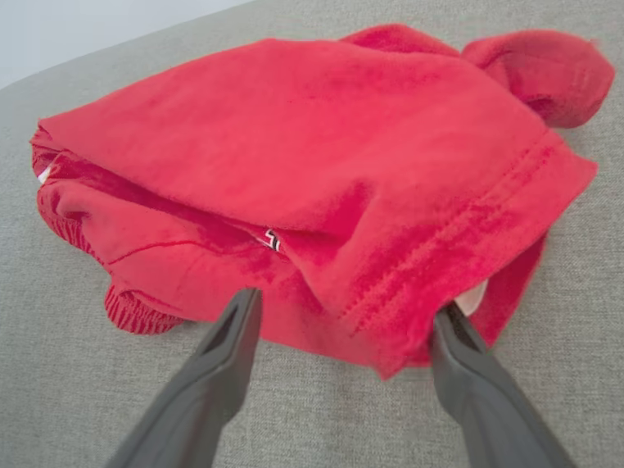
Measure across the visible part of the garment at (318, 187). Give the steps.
Actual span ≈ 12.5 cm
Endpoints: (312, 352), (325, 40)
Span in pixels = √((325 − 312)² + (352 − 40)²) = 312 px
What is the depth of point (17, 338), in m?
0.227
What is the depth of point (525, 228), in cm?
11.0
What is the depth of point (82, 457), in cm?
18.7
